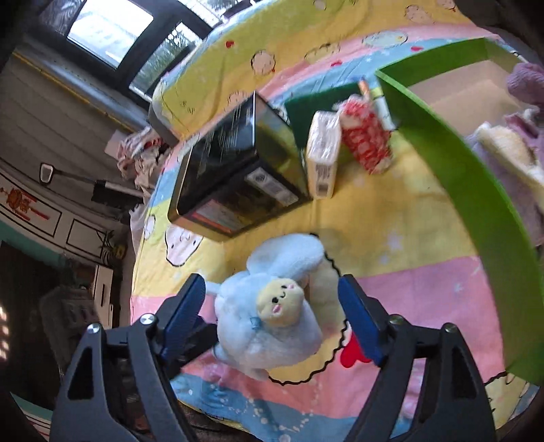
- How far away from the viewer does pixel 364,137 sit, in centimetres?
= 15.2
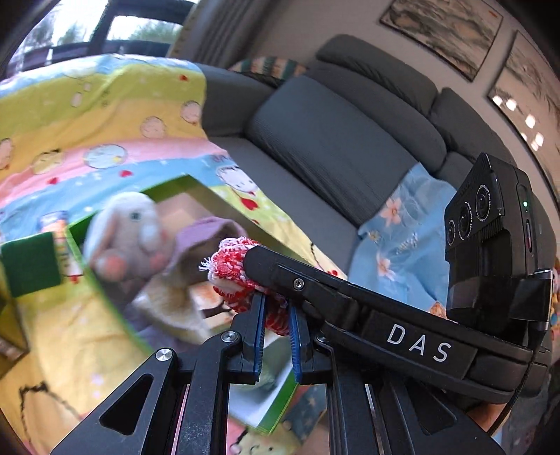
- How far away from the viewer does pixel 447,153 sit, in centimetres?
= 64.0
